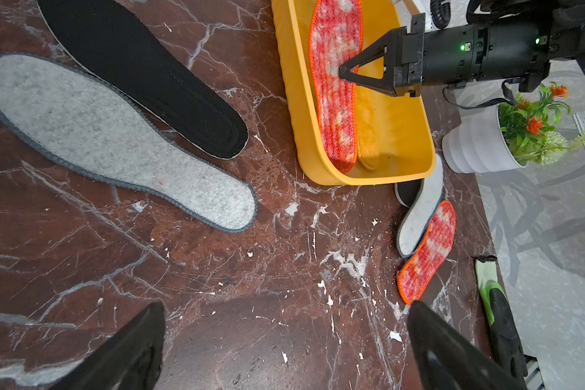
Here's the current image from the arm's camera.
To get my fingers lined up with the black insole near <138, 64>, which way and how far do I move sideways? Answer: 15.7 centimeters left
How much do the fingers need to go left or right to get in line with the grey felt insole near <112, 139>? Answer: 16.5 centimeters left
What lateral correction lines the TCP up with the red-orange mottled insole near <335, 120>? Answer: 6.9 centimeters right
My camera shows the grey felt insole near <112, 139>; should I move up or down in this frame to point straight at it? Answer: Up
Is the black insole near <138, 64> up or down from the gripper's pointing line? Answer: Up
